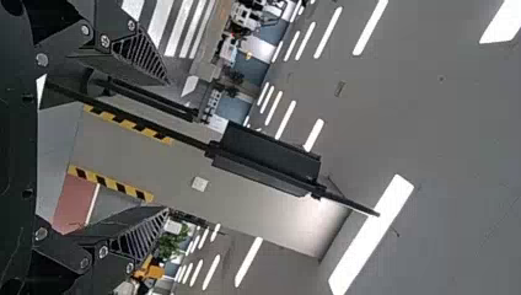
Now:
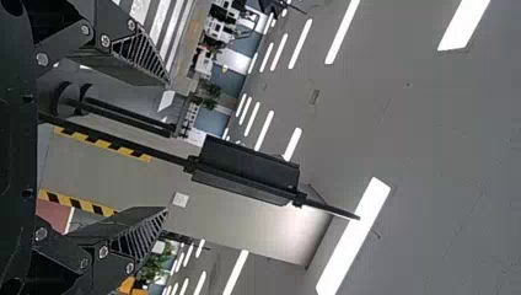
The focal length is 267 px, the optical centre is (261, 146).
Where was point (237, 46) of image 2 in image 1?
[263, 33]
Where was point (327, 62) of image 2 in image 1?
[355, 53]
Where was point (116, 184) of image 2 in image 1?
[139, 165]
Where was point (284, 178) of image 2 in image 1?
[304, 169]
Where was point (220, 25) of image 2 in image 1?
[247, 11]
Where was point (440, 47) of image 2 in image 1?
[482, 39]
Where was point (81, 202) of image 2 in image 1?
[106, 179]
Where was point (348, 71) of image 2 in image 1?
[377, 63]
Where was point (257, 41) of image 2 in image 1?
[283, 29]
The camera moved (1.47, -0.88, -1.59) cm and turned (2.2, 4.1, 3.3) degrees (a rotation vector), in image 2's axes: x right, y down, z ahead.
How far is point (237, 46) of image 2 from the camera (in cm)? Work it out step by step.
Same point in image 1: (263, 33)
Lens distortion: small
Corrected for the turn = (263, 33) rotated by (-2.2, -4.1, -3.3) degrees = (238, 45)
Shift in x = 238 - 237 = 1 px, too small to triangulate
Estimated depth ≈ 1046.8 cm
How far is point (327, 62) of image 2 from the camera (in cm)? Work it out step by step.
Same point in image 1: (355, 53)
Lens distortion: small
Corrected for the turn = (355, 53) rotated by (-2.2, -4.1, -3.3) degrees = (328, 62)
Shift in x = 328 - 327 = 1 px, too small to triangulate
Estimated depth ≈ 434.5 cm
